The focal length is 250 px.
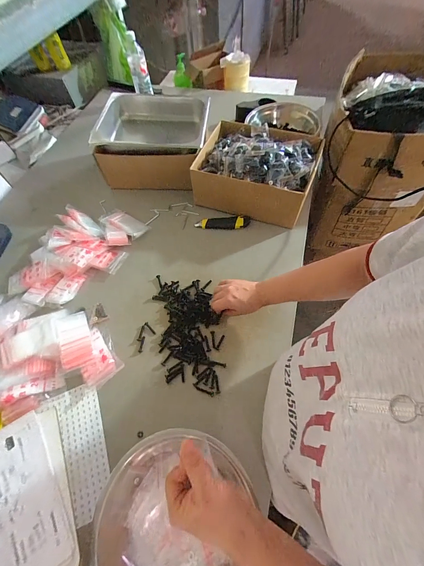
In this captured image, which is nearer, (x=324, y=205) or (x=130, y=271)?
(x=130, y=271)

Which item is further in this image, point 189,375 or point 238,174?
point 238,174

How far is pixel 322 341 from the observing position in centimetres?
29.9

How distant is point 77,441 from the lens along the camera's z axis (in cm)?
50.7

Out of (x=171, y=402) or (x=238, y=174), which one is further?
(x=238, y=174)

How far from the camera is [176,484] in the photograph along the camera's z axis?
1.002 ft

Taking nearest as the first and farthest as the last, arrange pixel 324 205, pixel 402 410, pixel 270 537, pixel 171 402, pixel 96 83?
pixel 402 410, pixel 270 537, pixel 171 402, pixel 324 205, pixel 96 83

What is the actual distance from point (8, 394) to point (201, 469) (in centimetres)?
46.6

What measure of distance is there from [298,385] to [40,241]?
77.2cm

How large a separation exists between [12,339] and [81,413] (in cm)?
23.0

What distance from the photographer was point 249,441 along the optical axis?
48.2cm

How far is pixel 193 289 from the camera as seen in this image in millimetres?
645

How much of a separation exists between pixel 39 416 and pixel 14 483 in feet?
0.307

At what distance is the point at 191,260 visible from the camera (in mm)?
704

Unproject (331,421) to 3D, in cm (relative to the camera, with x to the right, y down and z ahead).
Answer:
(11.4, 13.2, 24.3)

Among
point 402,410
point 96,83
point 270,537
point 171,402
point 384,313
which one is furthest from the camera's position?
point 96,83

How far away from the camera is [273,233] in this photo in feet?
2.356

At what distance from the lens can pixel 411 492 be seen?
168 mm

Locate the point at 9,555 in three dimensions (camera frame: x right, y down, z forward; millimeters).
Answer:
(-283, 381, 355)

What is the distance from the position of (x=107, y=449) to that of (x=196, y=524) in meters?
0.292

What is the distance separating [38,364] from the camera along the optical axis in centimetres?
54.9

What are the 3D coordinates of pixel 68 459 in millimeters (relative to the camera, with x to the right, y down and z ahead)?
(-279, 343, 495)

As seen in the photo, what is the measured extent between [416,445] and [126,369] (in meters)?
0.497
